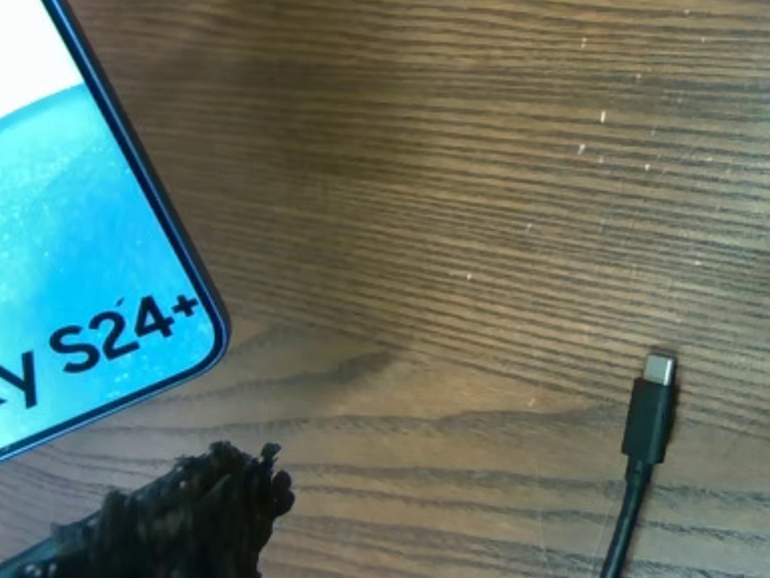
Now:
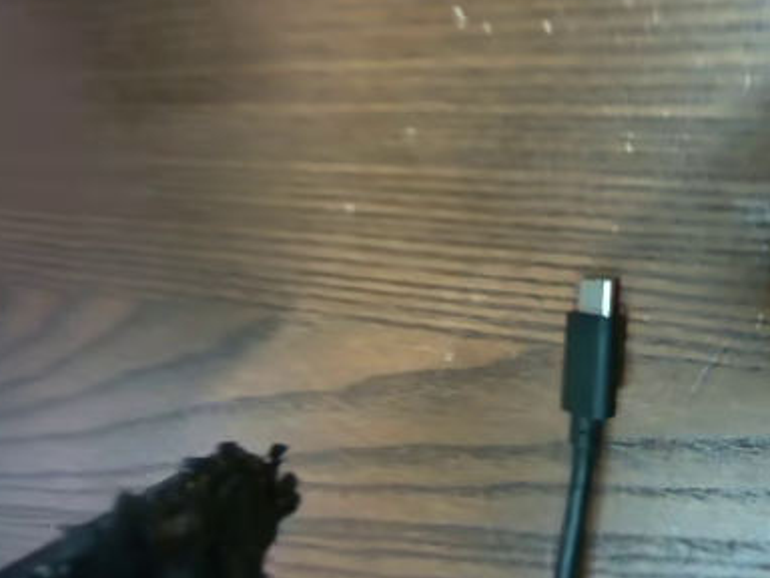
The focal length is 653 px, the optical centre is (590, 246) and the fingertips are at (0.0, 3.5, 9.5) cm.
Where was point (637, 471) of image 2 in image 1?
[672, 511]
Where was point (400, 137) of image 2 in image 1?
[520, 228]
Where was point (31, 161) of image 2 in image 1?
[204, 202]
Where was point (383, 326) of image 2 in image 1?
[481, 371]
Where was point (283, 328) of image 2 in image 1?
[395, 363]
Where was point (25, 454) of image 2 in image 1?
[137, 442]
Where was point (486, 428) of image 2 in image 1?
[553, 464]
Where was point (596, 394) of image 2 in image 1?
[652, 443]
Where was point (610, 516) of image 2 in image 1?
[645, 546]
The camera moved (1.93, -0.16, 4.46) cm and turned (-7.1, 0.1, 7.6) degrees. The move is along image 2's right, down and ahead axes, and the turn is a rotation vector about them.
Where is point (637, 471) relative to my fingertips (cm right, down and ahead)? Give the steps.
Match in image 1: (672, 511)
Lens distortion: small
Corrected for the turn = (672, 511) rotated by (7.1, -0.1, -7.6) degrees = (695, 409)
Parallax in y = 409 − 471 = -62 px
Pixels from centre = 409 − 246 = 163 px
Depth = (focal length × move down − pixels from centre × move ahead) ÷ parallax = (653 × (-0.16) − 163 × 4.46) ÷ (-62) = (-104.48 − 726.98) ÷ (-62) = -831.46 ÷ (-62) = 13.4 cm
Right of the camera = (x − centre x) × depth ÷ focal length = (637 − 590) × 13.4 ÷ 653 = 1.0 cm
Down from the camera = (y − centre y) × depth ÷ focal length = (471 − 246) × 13.4 ÷ 653 = 4.6 cm
Offset = (right, down, depth) − fingertips = (1.0, 4.6, 13.4) − (0.0, 3.5, 9.5) = (1.0, 1.1, 3.9) cm
Would the fingertips close on that exact spot? no
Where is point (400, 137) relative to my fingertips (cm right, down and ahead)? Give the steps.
Match in image 1: (520, 228)
Lens distortion: small
Corrected for the turn = (520, 228) rotated by (7.1, -0.1, -7.6) degrees = (511, 156)
Parallax in x = 511 − 400 = 111 px
Pixels from centre = 511 − 590 = -79 px
Depth = (focal length × move right − pixels from centre × move ahead) ÷ parallax = (653 × 1.93 − (-79) × 4.46) ÷ 111 = (1260.29 − (-352.34)) ÷ 111 = 1612.63 ÷ 111 = 14.5 cm
Right of the camera = (x − centre x) × depth ÷ focal length = (400 − 590) × 14.5 ÷ 653 = -4.2 cm
Down from the camera = (y − centre y) × depth ÷ focal length = (137 − 246) × 14.5 ÷ 653 = -2.4 cm
Offset = (right, down, depth) − fingertips = (-4.2, -2.4, 14.5) − (0.0, 3.5, 9.5) = (-4.2, -5.9, 5.0) cm
Would the fingertips close on that exact spot? no
